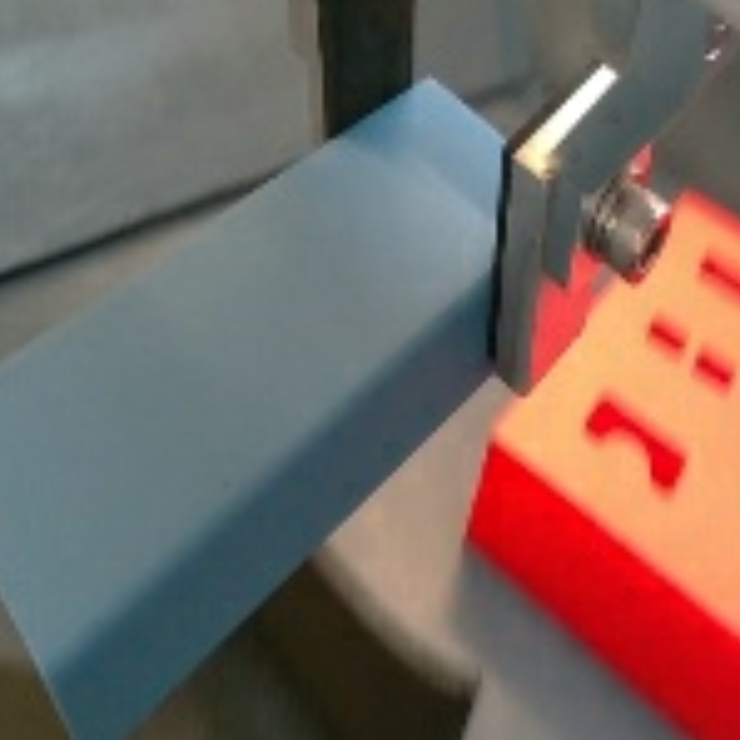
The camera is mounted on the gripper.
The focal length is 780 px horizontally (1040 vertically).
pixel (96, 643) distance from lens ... 9.3 centimetres
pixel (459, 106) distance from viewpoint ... 14.4 centimetres
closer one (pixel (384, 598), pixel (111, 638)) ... pixel (111, 638)
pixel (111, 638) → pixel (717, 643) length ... 24.3 centimetres
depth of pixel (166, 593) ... 9.8 centimetres
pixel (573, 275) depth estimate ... 11.5 centimetres
